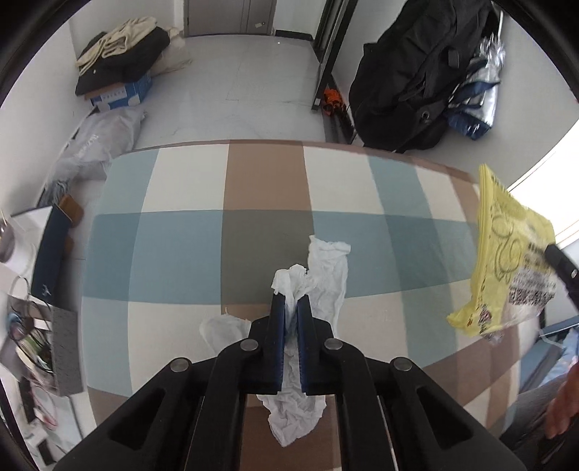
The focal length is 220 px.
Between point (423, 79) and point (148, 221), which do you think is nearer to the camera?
point (148, 221)

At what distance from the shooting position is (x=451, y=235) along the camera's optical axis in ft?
0.604

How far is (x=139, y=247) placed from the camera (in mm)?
128

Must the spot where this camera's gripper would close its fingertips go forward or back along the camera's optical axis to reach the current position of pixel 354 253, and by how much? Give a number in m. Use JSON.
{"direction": "forward", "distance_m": 0.025}

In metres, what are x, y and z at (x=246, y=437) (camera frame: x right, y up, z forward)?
(-0.025, -0.114, 0.097)

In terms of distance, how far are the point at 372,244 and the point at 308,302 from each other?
7.9cm

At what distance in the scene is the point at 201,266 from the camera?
13.3cm

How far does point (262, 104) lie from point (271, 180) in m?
0.924

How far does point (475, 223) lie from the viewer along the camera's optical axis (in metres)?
0.201

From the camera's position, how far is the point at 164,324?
0.115m

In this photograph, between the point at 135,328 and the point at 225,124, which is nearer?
the point at 135,328

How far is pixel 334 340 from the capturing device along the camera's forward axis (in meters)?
0.080

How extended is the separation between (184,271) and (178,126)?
0.876 meters

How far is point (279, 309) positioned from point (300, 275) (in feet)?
0.091

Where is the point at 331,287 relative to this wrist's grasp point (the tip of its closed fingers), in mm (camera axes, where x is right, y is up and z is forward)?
(26, 11, 1)

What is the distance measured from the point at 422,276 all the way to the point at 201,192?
0.609 ft

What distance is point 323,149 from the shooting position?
187mm

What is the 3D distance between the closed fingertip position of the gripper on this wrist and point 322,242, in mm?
46

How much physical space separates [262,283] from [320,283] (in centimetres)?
3.6

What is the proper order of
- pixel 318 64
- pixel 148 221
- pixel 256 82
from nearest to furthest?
pixel 148 221
pixel 256 82
pixel 318 64

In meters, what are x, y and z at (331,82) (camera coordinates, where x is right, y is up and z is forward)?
(0.222, 0.861, 0.920)

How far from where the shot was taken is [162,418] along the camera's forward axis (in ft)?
0.133

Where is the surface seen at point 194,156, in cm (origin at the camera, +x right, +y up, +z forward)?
(-7.7, 7.5, 16.1)

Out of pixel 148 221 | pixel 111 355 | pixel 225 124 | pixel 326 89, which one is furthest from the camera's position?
pixel 326 89

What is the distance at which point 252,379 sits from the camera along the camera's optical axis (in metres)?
0.065

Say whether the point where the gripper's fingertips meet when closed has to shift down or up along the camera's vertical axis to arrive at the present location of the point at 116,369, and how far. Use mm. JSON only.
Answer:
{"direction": "down", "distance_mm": 44}

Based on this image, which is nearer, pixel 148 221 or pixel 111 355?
pixel 111 355
